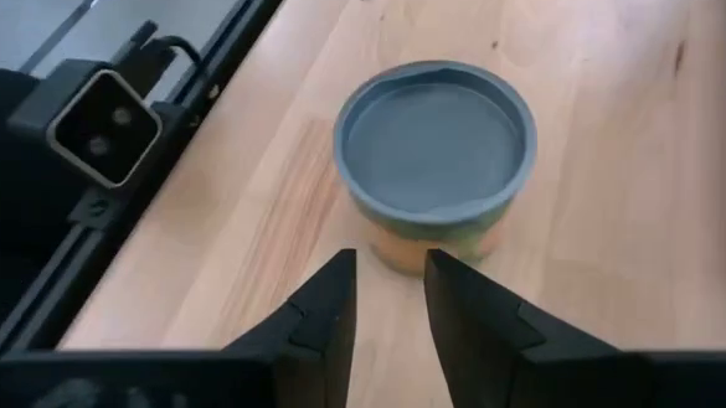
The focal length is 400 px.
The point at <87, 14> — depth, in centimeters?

147.5 cm

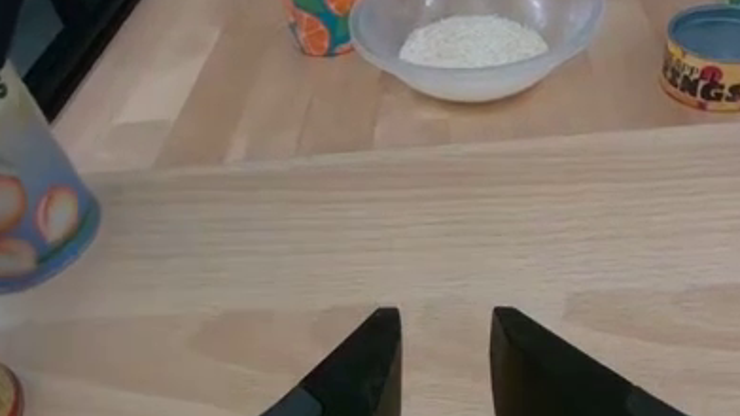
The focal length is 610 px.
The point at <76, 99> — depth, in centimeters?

47.0 cm

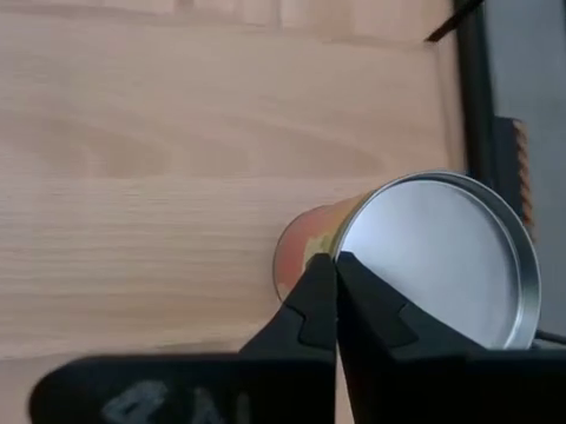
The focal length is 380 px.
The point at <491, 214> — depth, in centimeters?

12.5 cm

